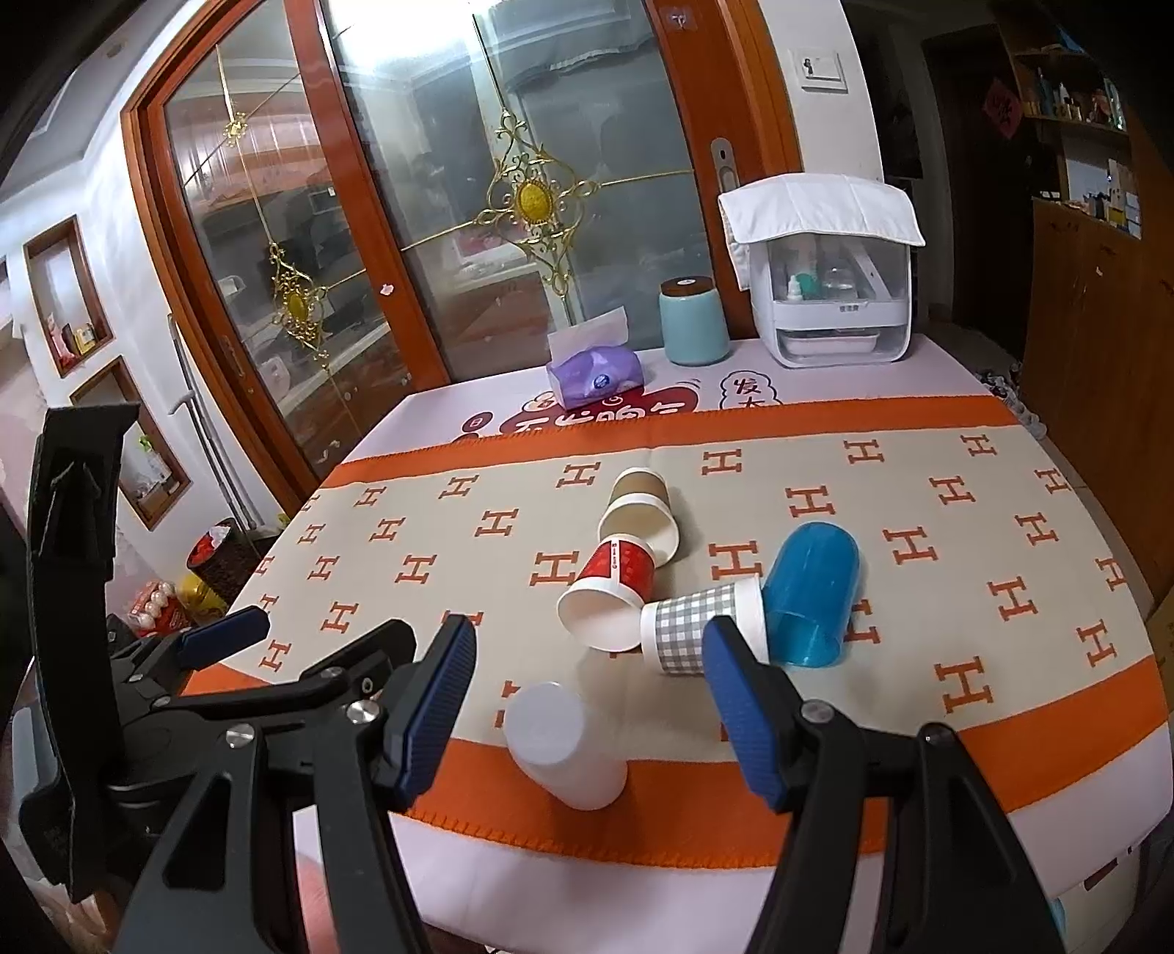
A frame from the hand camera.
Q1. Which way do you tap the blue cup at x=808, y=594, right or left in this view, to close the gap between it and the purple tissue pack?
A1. left

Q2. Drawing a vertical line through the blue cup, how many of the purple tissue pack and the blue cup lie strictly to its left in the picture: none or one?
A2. one

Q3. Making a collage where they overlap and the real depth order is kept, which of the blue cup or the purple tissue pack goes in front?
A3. the blue cup

